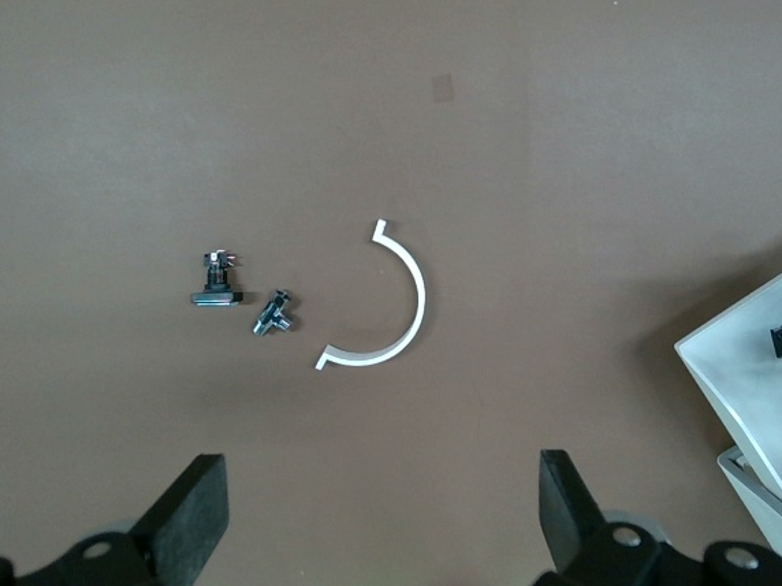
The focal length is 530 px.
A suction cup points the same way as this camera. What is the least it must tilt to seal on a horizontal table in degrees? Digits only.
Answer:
12
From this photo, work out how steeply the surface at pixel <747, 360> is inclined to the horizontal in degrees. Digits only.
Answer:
11
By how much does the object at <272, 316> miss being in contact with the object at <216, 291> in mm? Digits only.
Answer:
28
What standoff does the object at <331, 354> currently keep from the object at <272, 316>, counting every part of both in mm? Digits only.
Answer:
49
